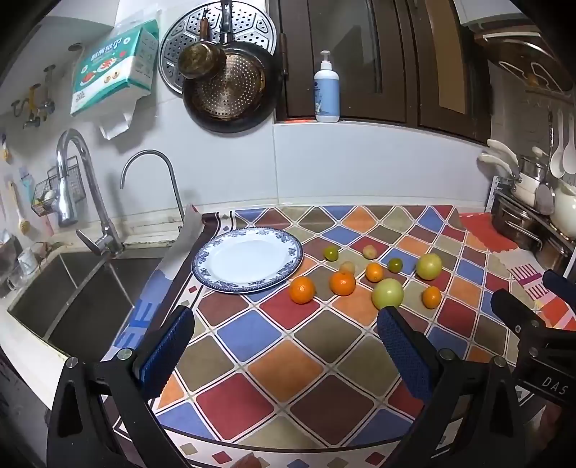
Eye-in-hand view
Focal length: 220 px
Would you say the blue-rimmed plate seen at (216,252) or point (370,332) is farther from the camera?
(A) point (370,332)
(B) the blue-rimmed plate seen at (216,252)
B
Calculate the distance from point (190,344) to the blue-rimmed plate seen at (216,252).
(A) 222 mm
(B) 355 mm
A
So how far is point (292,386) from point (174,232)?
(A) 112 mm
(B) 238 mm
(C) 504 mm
C
